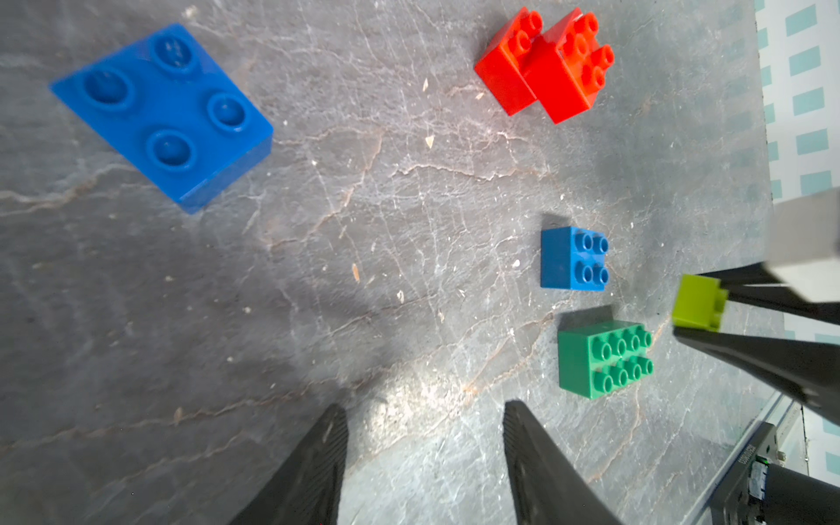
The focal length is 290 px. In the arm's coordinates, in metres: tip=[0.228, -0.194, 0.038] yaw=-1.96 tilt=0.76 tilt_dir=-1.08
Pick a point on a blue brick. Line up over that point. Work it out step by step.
Blue brick: pixel (155, 97)
Spot straight below the gripper: (386, 394)
Error right in the image ≈ -0.073 m
Error up in the image ≈ 0.085 m
Image right, in the arm's axes = (cos(yaw), sin(yaw)) = (cos(-1.96), sin(-1.96)) = (-0.379, -0.925)
Image up, in the arm's axes = (-sin(yaw), cos(yaw)) = (0.925, -0.379)
Move = error right · image right + error up · image up = -0.073 · (-0.379, -0.925) + 0.085 · (0.925, -0.379) = (0.106, 0.035) m
New position = tip + move = (0.228, -0.194) + (0.106, 0.035) = (0.334, -0.159) m
Length of the move = √(0.106² + 0.035²) = 0.112 m
Lined up before moving (within 0.02 m)? 0.112 ≥ 0.02, so no
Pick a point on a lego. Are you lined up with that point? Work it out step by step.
Lego: pixel (602, 352)
Spot straight below the gripper: (386, 394)
Error right in the image ≈ 0.117 m
Error up in the image ≈ 0.007 m
Image right, in the arm's axes = (cos(yaw), sin(yaw)) = (cos(-1.96), sin(-1.96)) = (-0.379, -0.925)
Image up, in the arm's axes = (-sin(yaw), cos(yaw)) = (0.925, -0.379)
Move = error right · image right + error up · image up = 0.117 · (-0.379, -0.925) + 0.007 · (0.925, -0.379) = (-0.038, -0.111) m
New position = tip + move = (0.228, -0.194) + (-0.038, -0.111) = (0.190, -0.305) m
Length of the move = √((-0.038)² + (-0.111)²) = 0.117 m
Lined up (within 0.02 m)? 0.117 ≥ 0.02, so no
